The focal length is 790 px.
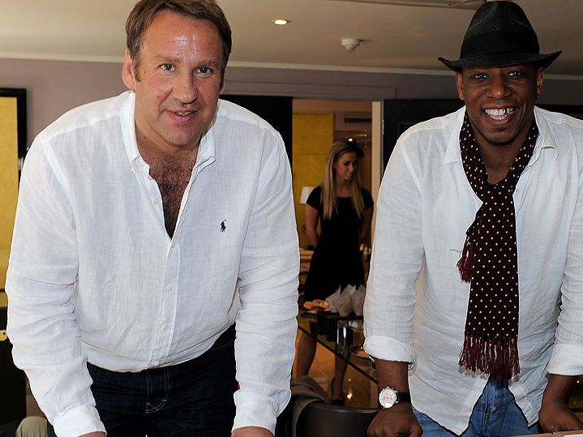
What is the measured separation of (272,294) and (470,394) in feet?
1.92

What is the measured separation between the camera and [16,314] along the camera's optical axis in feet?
5.43

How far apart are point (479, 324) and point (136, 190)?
864mm

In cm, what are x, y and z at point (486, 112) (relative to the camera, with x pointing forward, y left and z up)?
(185, -46, 25)

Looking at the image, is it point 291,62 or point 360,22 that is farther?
point 291,62

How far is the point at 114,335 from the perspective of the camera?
1773mm

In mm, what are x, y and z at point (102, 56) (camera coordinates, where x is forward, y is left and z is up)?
(6684, 1572, 1350)

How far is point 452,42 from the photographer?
18.8ft

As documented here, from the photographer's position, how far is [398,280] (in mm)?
1912

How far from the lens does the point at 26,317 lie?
1639 millimetres

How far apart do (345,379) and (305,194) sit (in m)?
6.09

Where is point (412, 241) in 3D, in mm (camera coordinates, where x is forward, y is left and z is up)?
(1925, -298, -56)

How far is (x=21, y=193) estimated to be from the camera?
167 cm

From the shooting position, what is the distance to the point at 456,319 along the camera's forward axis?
1.97m

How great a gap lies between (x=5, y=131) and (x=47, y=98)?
0.44 meters

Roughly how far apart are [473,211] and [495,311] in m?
0.25

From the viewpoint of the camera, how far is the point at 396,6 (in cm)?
452

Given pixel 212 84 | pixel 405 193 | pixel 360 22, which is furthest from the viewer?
pixel 360 22

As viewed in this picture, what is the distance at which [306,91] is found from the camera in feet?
23.4

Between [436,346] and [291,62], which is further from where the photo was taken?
[291,62]

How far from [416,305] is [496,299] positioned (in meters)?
0.31

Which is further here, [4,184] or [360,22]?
[4,184]

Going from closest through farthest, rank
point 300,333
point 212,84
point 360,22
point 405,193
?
point 212,84, point 405,193, point 360,22, point 300,333
